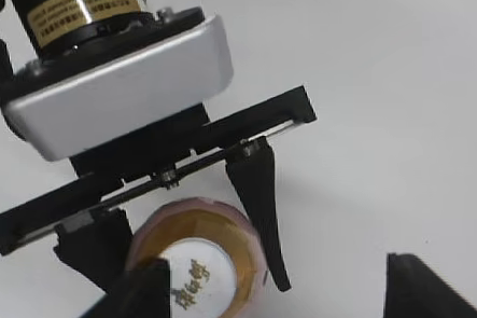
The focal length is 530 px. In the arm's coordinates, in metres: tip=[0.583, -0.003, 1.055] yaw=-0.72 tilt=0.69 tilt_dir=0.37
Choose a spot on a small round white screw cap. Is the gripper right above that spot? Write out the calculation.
Small round white screw cap: pixel (198, 286)
Where the gripper would land: (215, 288)
Offset right in the image ~ -0.005 m
Offset up in the image ~ 0.001 m
Image right, in the arm's axes = (cos(yaw), sin(yaw)) = (cos(-0.72), sin(-0.72)) = (0.752, -0.659)
Image up, in the arm's axes = (-sin(yaw), cos(yaw)) = (0.659, 0.752)
Move = offset right * image right + offset up * image up = -0.005 * (0.752, -0.659) + 0.001 * (0.659, 0.752) = (-0.003, 0.004) m
Goal = tip + move = (0.583, -0.003) + (-0.003, 0.004) = (0.580, 0.001) m
Length of the move = sqrt((-0.003)**2 + 0.004**2) = 0.005 m
Lined up (within 0.02 m)? 0.005 < 0.02, so yes
